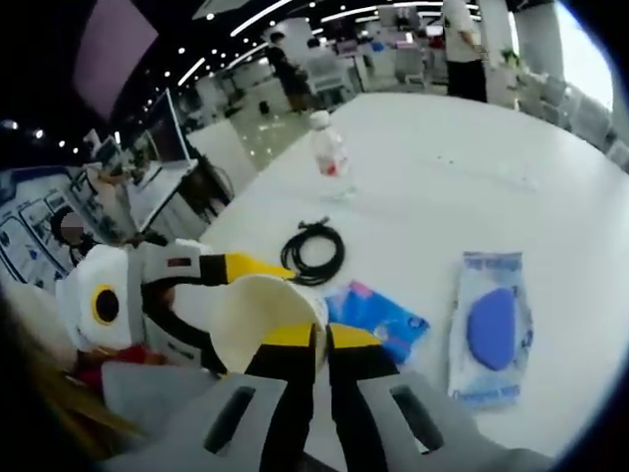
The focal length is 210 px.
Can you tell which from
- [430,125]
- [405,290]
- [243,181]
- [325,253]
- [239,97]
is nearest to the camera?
[405,290]

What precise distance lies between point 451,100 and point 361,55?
9.204ft

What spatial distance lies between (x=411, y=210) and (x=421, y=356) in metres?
0.243

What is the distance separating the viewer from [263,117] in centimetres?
408.3

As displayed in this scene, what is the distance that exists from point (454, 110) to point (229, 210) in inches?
33.44

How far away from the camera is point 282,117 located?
11.890 feet

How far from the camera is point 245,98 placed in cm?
396.2

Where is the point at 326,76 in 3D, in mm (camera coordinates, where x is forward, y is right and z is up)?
(2278, 156, 2183)

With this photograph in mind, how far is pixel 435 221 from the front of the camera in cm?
31.1

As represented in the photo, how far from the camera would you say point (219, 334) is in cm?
10.9

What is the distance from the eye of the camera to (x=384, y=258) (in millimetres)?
305

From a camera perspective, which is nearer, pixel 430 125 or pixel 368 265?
pixel 368 265

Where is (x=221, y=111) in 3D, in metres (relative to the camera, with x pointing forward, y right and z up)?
(3.968, -2.203, 2.913)

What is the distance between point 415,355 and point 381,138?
53.7 cm

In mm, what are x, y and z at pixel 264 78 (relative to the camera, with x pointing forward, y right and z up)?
(3724, -1172, 3586)

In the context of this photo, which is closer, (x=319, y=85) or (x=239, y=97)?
(x=319, y=85)

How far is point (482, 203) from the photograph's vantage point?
29.4cm

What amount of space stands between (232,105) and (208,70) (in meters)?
1.141

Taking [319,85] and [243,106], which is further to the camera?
[243,106]

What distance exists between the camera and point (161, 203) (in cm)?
44.7

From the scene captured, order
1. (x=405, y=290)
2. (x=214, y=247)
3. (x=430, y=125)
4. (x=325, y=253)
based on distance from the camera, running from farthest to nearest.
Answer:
(x=430, y=125) → (x=214, y=247) → (x=325, y=253) → (x=405, y=290)

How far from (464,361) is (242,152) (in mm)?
2200

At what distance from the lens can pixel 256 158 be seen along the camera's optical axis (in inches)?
104.84
